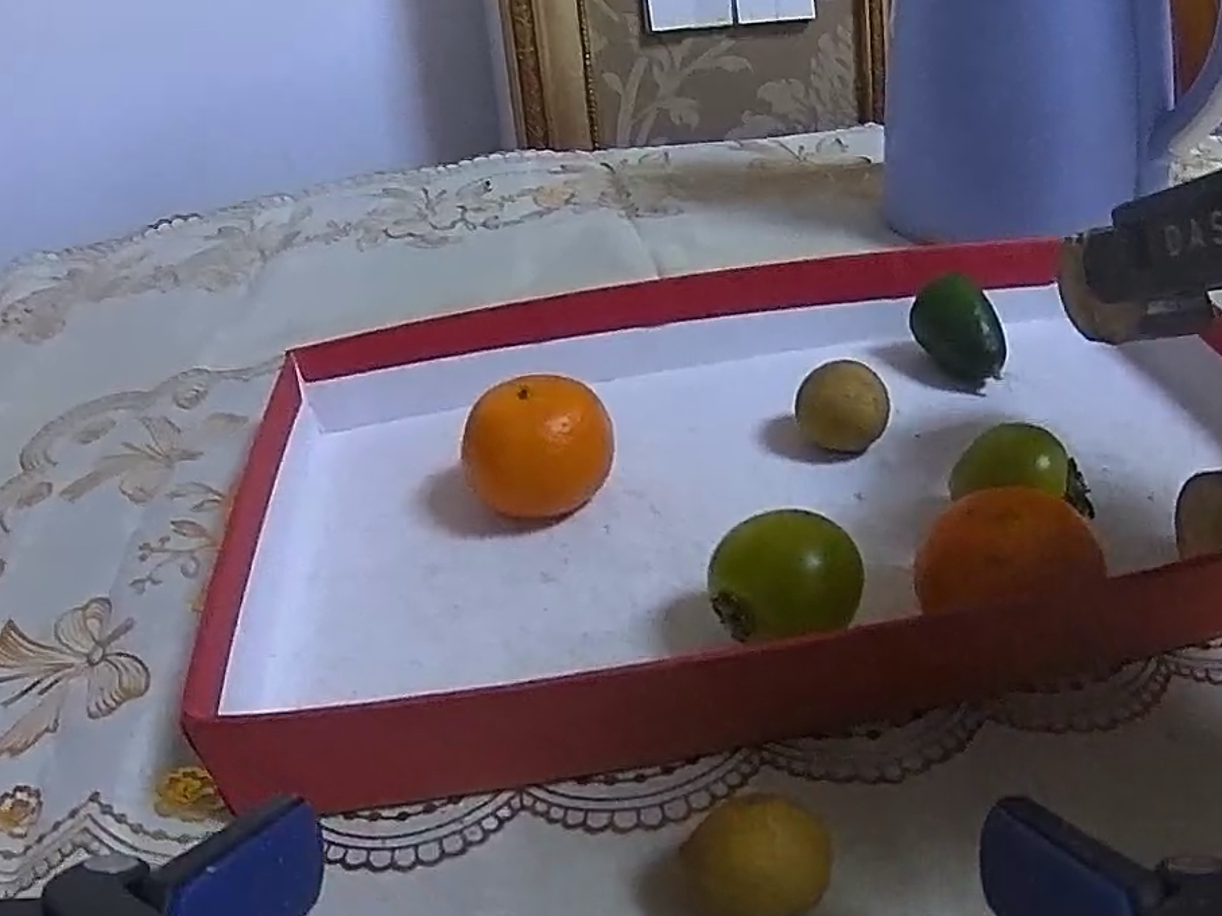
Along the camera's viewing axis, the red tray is 21 cm out.
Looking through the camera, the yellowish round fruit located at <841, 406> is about 30 cm away.
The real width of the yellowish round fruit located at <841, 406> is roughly 3 cm.
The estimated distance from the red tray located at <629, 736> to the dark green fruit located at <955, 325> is 20 cm.
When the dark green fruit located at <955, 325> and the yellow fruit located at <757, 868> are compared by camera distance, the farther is the dark green fruit.
